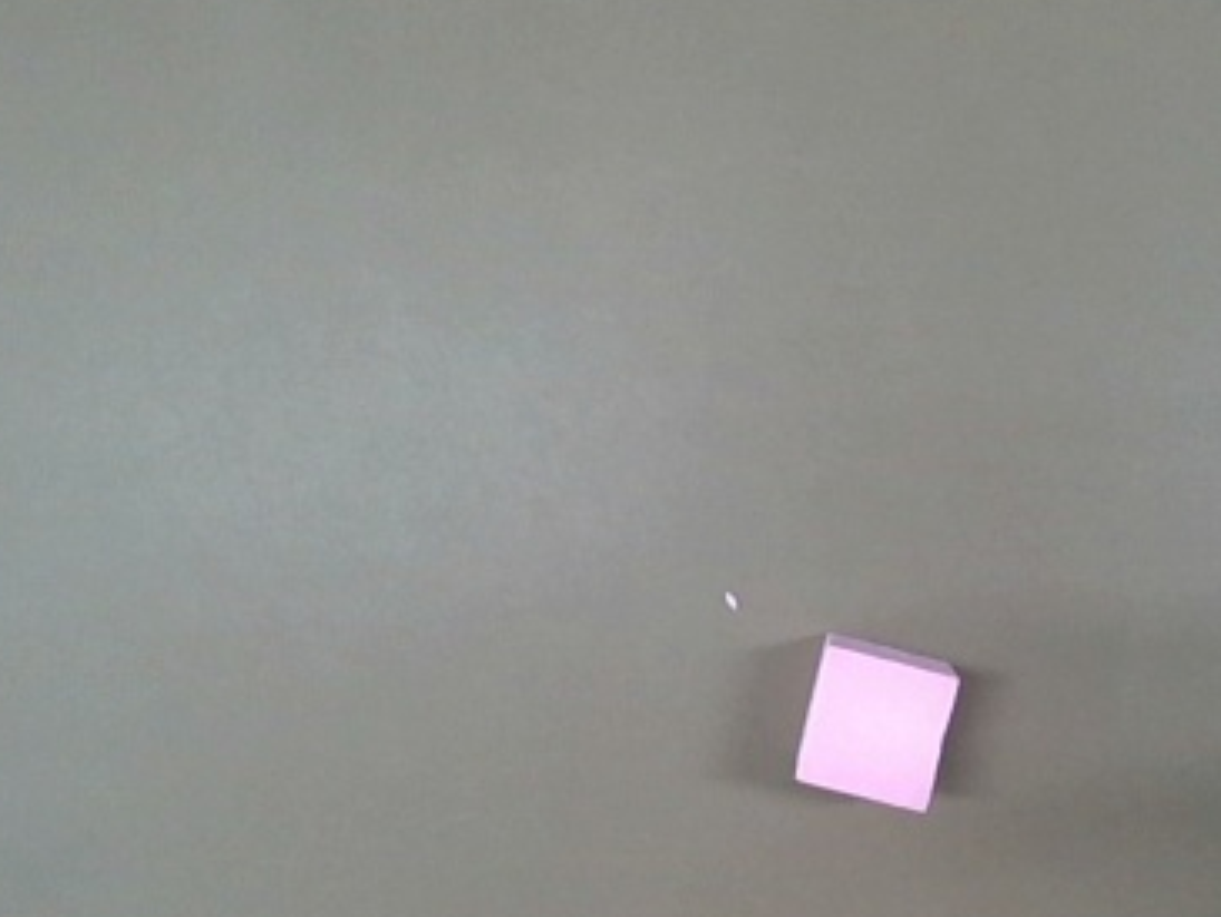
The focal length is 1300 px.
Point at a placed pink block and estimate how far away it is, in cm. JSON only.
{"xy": [881, 701], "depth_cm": 57.1}
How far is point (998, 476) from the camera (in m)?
0.621
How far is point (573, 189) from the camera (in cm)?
61.6
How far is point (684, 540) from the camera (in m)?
0.627
